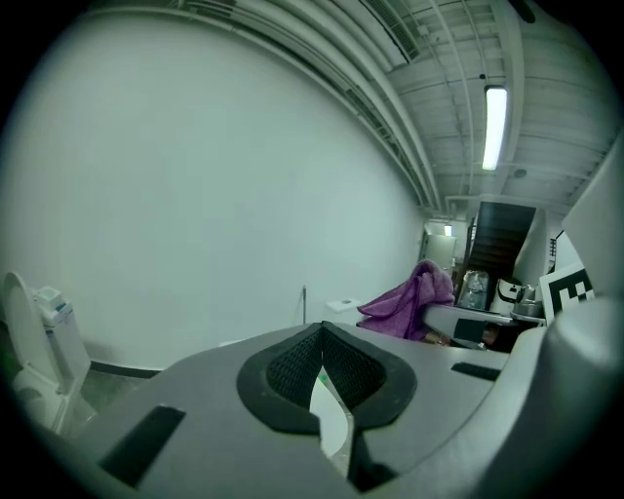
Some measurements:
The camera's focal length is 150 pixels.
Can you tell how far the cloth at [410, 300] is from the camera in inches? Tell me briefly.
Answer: Looks like 6.1 inches.
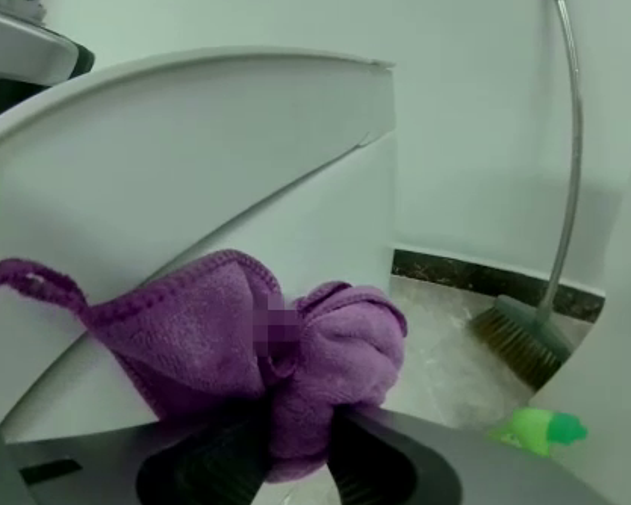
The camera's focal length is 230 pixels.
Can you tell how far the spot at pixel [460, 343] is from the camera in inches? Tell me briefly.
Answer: Looks like 17.9 inches.
